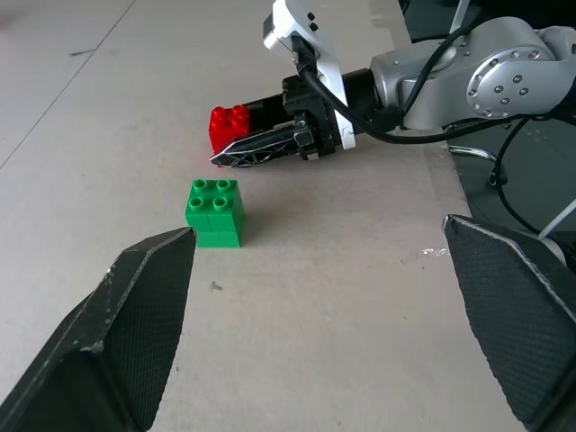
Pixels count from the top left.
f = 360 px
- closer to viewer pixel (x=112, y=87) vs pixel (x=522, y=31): pixel (x=522, y=31)
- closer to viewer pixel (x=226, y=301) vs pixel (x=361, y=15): pixel (x=226, y=301)
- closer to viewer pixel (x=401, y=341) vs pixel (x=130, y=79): pixel (x=401, y=341)
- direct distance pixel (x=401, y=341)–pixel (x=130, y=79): 38 cm
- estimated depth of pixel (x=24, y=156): 31 cm
